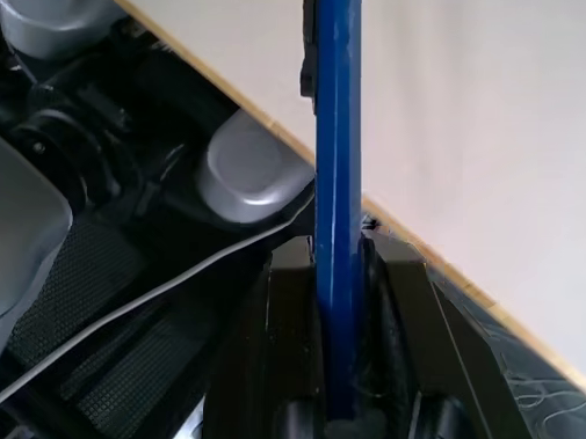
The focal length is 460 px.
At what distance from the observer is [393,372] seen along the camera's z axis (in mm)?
66

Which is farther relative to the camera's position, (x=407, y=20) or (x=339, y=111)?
(x=407, y=20)

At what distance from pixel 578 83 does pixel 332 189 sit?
0.141m

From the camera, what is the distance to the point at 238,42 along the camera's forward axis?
217 mm

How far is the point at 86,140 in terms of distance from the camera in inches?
12.50

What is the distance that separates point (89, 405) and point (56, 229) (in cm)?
17.0

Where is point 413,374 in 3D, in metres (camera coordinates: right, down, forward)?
(0.016, 0.021, 0.061)

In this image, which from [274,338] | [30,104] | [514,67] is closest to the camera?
[274,338]

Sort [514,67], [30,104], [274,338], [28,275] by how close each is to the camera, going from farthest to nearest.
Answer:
[30,104], [28,275], [514,67], [274,338]

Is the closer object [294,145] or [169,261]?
[294,145]

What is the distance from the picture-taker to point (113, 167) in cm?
32.8

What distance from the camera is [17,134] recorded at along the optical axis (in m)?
0.295

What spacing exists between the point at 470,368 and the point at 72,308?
361 mm

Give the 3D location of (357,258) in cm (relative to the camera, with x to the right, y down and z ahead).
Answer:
(1.1, 0.7, 7.7)

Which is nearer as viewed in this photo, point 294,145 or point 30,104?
point 294,145

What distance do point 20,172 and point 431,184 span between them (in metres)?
0.231

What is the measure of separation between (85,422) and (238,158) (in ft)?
0.768

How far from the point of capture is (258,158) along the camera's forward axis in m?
0.365

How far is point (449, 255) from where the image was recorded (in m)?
0.226

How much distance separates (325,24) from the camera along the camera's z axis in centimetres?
8.0

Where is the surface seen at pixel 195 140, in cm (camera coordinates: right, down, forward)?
(-8.0, -6.5, 37.4)

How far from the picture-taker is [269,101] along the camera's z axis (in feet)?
0.719

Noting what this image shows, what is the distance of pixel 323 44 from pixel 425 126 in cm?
13.2
